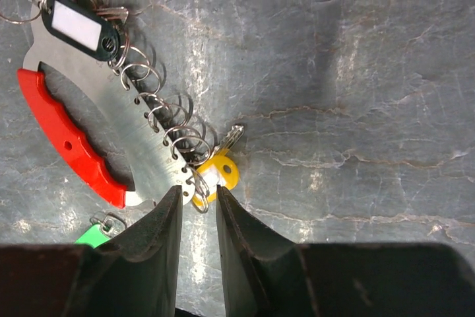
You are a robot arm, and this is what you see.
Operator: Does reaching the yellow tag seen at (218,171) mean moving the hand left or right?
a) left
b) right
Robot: b)
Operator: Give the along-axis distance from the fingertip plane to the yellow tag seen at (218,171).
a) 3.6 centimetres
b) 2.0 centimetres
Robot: b)
